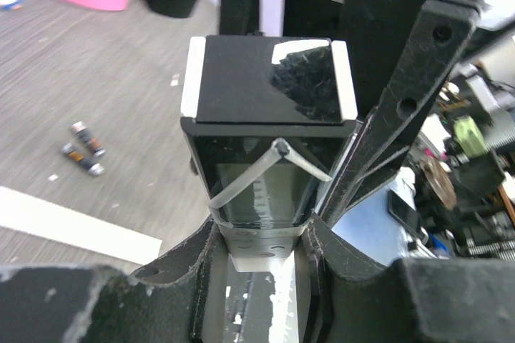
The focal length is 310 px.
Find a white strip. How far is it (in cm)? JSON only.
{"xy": [69, 225], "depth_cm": 28.8}
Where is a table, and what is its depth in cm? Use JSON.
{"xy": [77, 64], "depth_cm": 36.8}
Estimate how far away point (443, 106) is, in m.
1.28
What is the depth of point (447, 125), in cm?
134.9
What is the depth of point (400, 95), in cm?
14.3
